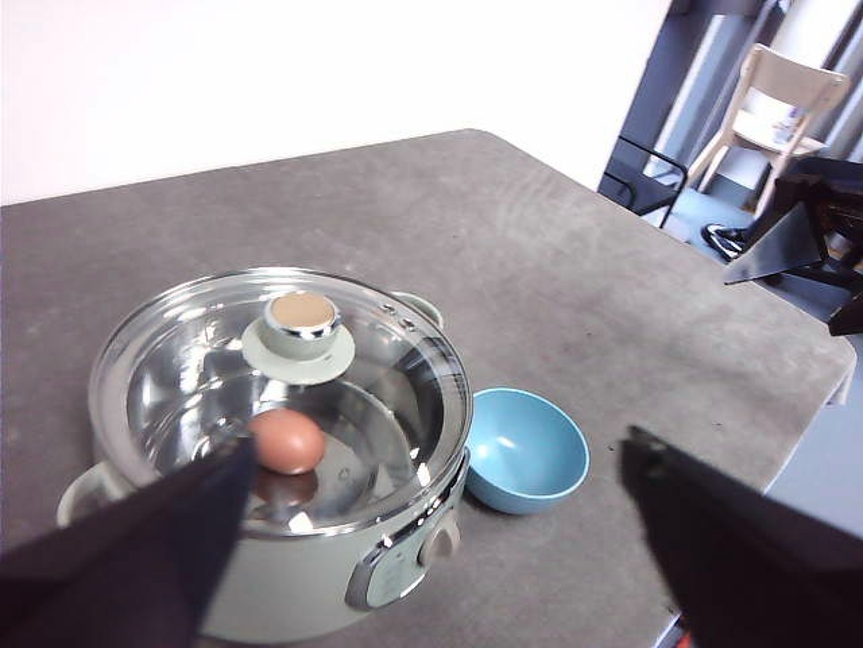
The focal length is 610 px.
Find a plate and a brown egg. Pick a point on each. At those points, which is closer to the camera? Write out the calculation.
Plate: at (525, 450), depth ≈ 56.1 cm
Brown egg: at (285, 442), depth ≈ 43.8 cm
Depths: 43.8 < 56.1
Closer to the camera: brown egg
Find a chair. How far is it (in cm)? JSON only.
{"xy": [782, 101], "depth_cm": 261.8}
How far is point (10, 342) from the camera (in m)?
0.569
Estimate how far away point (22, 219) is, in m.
0.704
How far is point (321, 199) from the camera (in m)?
0.870
